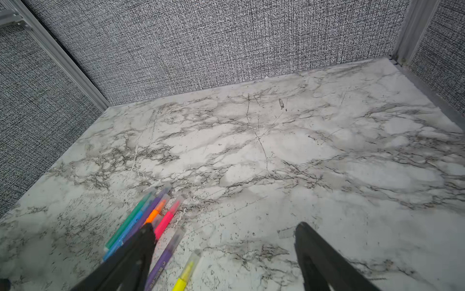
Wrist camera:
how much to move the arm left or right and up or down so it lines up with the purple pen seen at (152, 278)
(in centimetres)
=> left: 11.8 / down: 20.7
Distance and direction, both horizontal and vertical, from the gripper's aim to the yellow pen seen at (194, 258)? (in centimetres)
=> left: 5.4 / down: 19.3
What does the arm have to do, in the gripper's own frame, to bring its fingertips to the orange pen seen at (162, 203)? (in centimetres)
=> left: 13.9 / down: 17.6 / forward: 19.0
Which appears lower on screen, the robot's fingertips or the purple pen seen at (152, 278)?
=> the purple pen seen at (152, 278)
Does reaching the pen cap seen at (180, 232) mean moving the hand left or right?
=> left
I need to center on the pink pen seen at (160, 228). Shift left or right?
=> left
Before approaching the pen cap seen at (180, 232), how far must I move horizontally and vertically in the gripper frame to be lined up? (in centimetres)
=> left: 8.6 / down: 18.1
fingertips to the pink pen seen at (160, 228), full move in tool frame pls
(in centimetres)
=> left: 12.7 / down: 18.7 / forward: 14.3
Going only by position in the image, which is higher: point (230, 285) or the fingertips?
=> the fingertips
